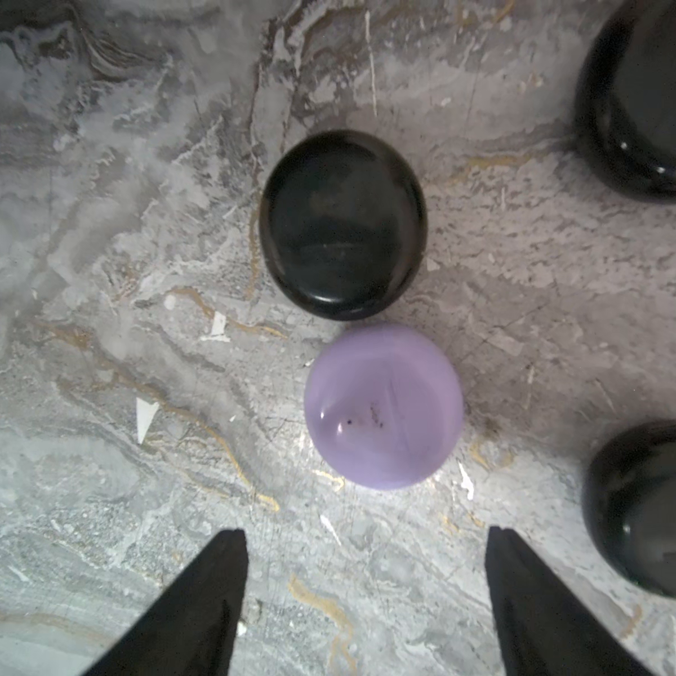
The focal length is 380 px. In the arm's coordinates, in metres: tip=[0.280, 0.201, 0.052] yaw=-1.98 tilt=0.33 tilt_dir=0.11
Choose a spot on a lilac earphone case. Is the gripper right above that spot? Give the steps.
Lilac earphone case: pixel (385, 407)
Going straight down, the gripper lands at: (384, 494)
Gap right in the picture ≈ 0.000 m
Gap up in the picture ≈ 0.027 m
Picture right, in the arm's axes = (cos(yaw), sin(yaw)) = (cos(-1.98), sin(-1.98)) = (-0.398, -0.917)
Picture up, in the arm's axes = (-sin(yaw), cos(yaw)) = (0.917, -0.398)
Move = gap right × picture right + gap up × picture up = 0.000 × (-0.398, -0.917) + 0.027 × (0.917, -0.398) = (0.025, -0.011) m
Goal = tip + move = (0.280, 0.201) + (0.025, -0.011) = (0.305, 0.190) m
Length of the move = √(0.025² + (-0.011)²) = 0.027 m
Lined up (within 0.02 m)? 0.027 ≥ 0.02, so no
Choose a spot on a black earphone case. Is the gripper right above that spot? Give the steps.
Black earphone case: pixel (343, 224)
Going straight down, the gripper lands at: (384, 494)
Gap right in the picture ≈ -0.012 m
Gap up in the picture ≈ 0.075 m
Picture right, in the arm's axes = (cos(yaw), sin(yaw)) = (cos(-1.98), sin(-1.98)) = (-0.398, -0.917)
Picture up, in the arm's axes = (-sin(yaw), cos(yaw)) = (0.917, -0.398)
Move = gap right × picture right + gap up × picture up = -0.012 × (-0.398, -0.917) + 0.075 × (0.917, -0.398) = (0.074, -0.019) m
Goal = tip + move = (0.280, 0.201) + (0.074, -0.019) = (0.354, 0.182) m
Length of the move = √(0.074² + (-0.019)²) = 0.076 m
Lined up (within 0.02 m)? 0.076 ≥ 0.02, so no
